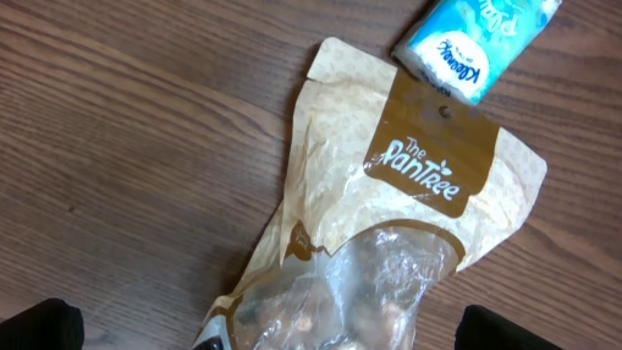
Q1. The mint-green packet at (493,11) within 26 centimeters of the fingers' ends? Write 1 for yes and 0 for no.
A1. 1

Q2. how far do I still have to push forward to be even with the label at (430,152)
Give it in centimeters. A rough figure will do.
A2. 12 centimeters

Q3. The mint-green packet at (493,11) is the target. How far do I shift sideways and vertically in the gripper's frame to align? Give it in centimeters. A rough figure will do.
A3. 12 centimeters right, 6 centimeters up

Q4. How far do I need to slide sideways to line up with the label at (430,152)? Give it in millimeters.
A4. 86 millimeters right

